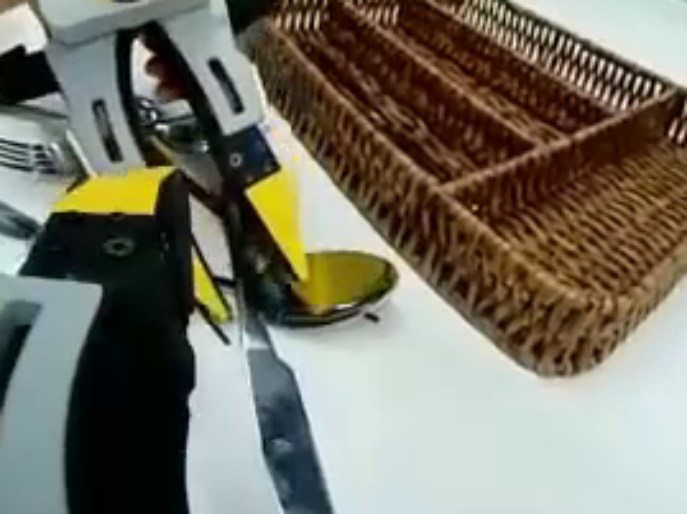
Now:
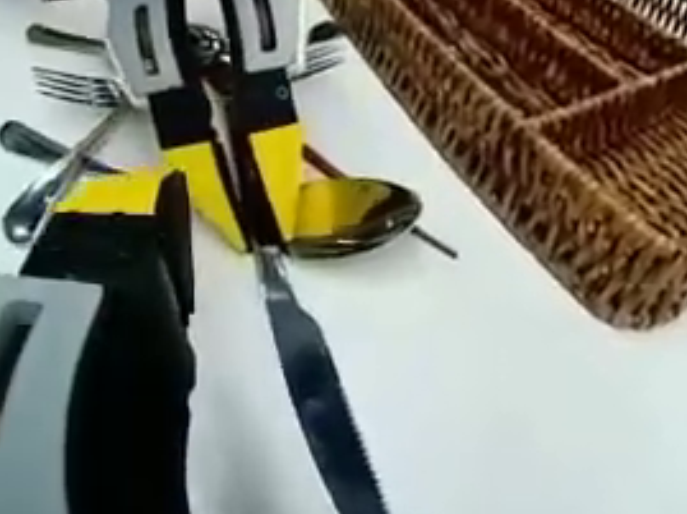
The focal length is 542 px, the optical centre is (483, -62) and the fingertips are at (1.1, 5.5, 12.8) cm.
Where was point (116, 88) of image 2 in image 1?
[54, 155]
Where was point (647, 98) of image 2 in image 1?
[564, 158]
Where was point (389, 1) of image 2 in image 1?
[310, 72]
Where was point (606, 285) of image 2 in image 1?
[527, 336]
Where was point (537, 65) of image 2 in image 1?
[455, 129]
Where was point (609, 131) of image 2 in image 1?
[526, 191]
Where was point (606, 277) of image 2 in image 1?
[526, 329]
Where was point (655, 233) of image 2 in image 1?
[566, 289]
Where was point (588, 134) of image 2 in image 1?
[506, 195]
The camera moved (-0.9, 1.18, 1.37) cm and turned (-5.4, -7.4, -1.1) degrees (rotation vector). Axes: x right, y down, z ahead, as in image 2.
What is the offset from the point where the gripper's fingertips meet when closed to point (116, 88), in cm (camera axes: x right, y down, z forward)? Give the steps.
Match in image 1: (54, 155)
Lens distortion: too large to triangulate
Depth by eye ≈ 22.1 cm
Right of the camera ≈ -18.6 cm
Down from the camera ≈ 7.6 cm
From the fingertips = (right, down, depth) − fingertips = (-18.6, 7.6, 22.1) − (1.1, 5.5, 12.8) = (-19.7, 2.1, 9.3) cm
Between the fingers? no
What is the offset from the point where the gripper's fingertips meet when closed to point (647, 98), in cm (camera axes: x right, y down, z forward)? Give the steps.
Match in image 1: (564, 158)
Lens distortion: too large to triangulate
Depth by eye ≈ 27.8 cm
Right of the camera ≈ 9.0 cm
Down from the camera ≈ 8.8 cm
From the fingertips = (right, down, depth) − fingertips = (9.0, 8.8, 27.8) − (1.1, 5.5, 12.8) = (7.9, 3.3, 15.0) cm
Between the fingers? no
